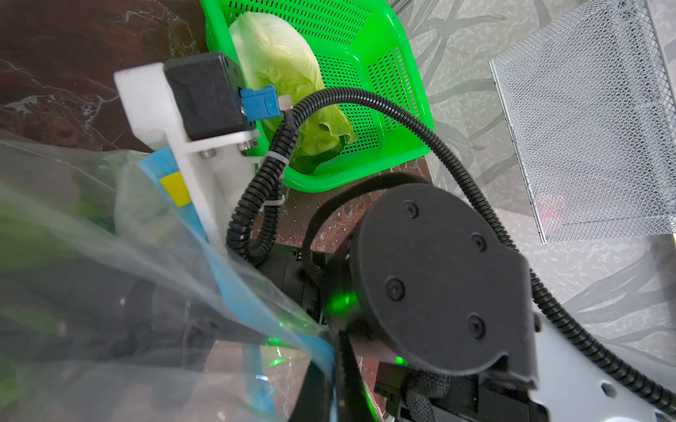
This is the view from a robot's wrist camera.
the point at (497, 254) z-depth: 3.4 in.
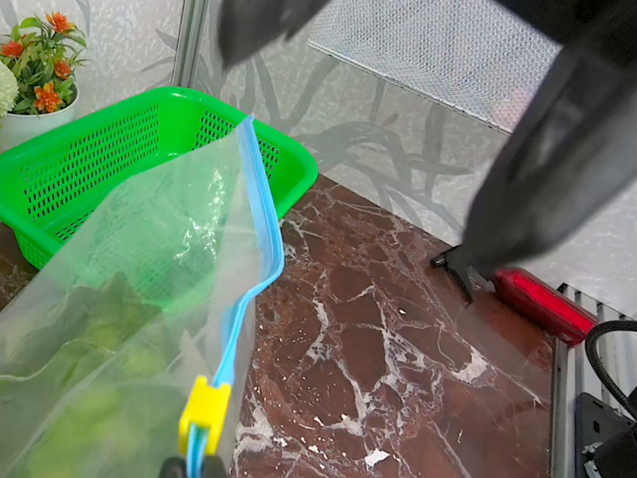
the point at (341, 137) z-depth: 32.8 in.
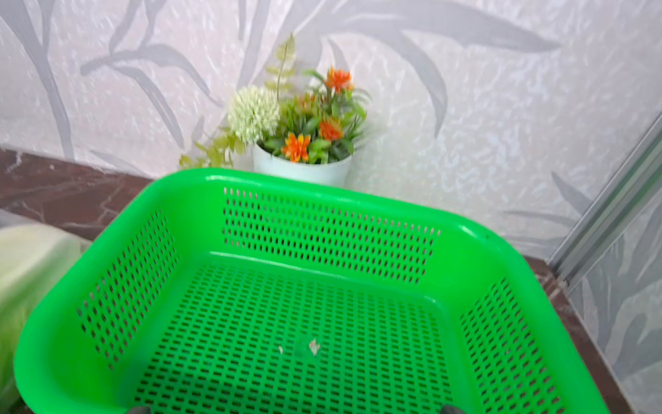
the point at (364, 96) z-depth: 18.1 in.
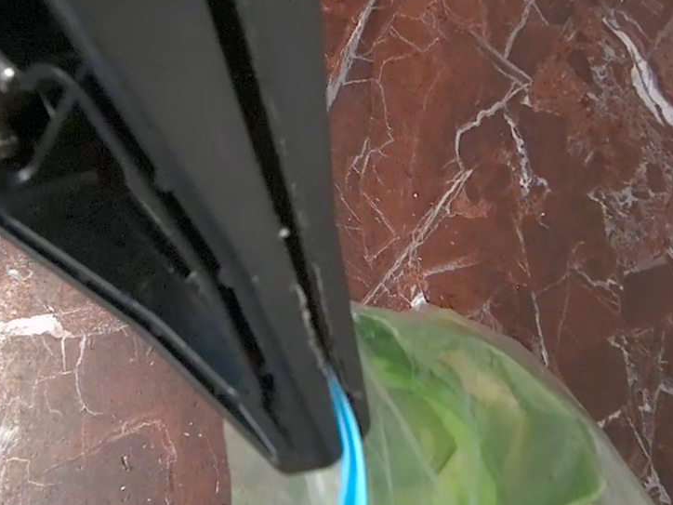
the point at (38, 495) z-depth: 13.9 in.
